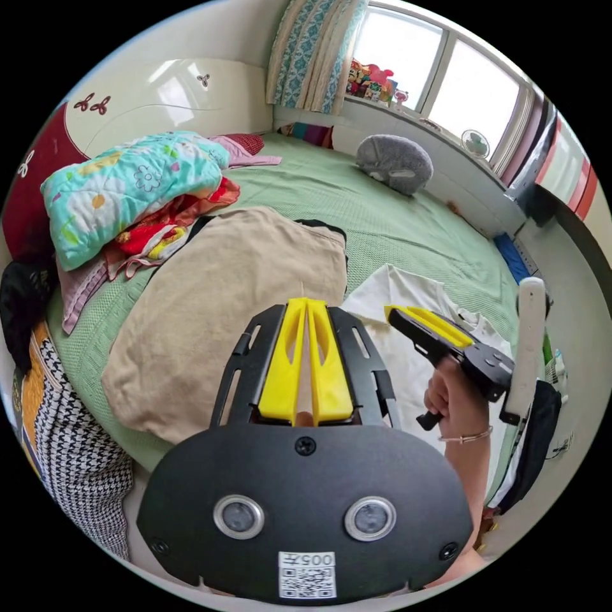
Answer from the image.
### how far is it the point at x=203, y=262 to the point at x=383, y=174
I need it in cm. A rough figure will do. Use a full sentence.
The 3D distance between the point at x=203, y=262 and the point at x=383, y=174 comes to 101 centimetres.

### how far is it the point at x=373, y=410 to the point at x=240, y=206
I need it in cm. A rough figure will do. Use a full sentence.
The 3D distance between the point at x=373, y=410 and the point at x=240, y=206 comes to 54 centimetres.

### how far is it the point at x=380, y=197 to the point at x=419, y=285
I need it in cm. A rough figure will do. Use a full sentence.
The 3D distance between the point at x=380, y=197 and the point at x=419, y=285 comes to 52 centimetres.

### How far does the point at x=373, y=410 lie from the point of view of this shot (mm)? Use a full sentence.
The point at x=373, y=410 has a depth from the camera of 62 millimetres.

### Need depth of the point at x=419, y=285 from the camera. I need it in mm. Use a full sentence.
Relative to the camera, the point at x=419, y=285 sits at a depth of 372 millimetres.

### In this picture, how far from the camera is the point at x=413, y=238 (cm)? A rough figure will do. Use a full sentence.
The point at x=413, y=238 appears at a camera distance of 51 centimetres.

